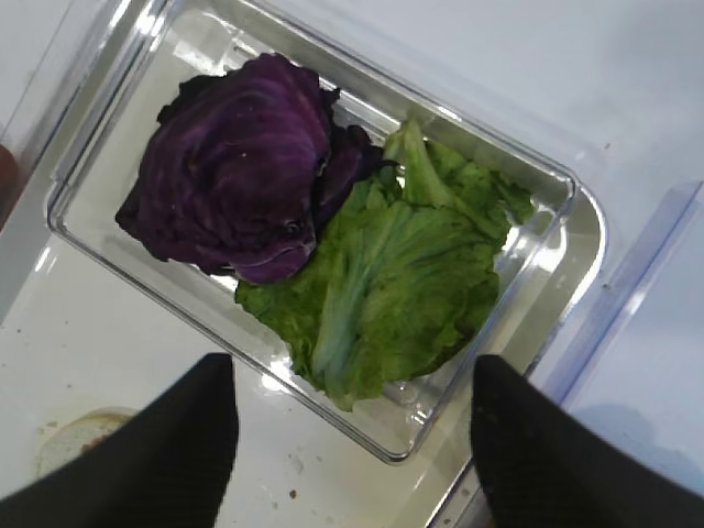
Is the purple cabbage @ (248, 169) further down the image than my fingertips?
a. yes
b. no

b. no

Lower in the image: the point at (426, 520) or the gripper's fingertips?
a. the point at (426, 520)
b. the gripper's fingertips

a. the point at (426, 520)

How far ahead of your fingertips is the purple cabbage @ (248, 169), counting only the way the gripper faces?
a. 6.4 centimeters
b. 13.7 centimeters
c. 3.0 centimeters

b. 13.7 centimeters

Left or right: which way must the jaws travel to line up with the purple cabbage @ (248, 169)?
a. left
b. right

a. left

